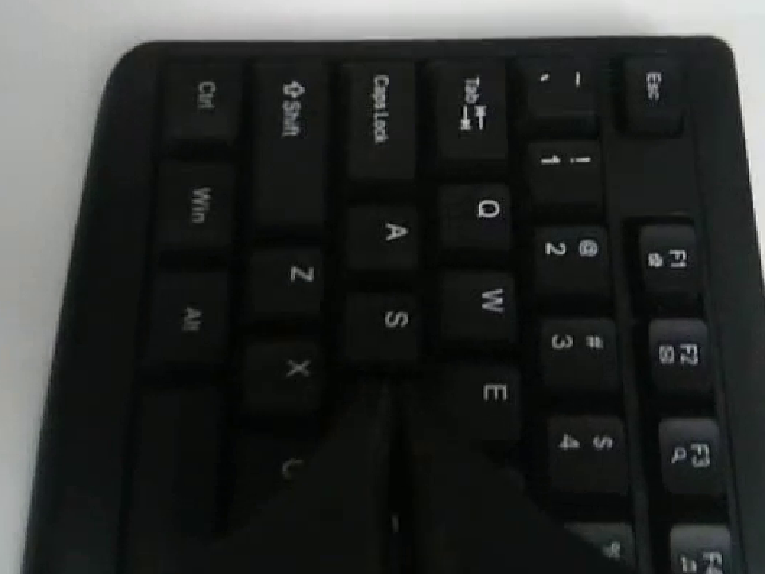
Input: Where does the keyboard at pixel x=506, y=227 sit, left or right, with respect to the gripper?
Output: right
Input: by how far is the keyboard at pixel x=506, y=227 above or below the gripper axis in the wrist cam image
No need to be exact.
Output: 3 cm up
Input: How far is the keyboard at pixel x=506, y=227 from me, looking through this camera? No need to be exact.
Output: roughly 14 cm
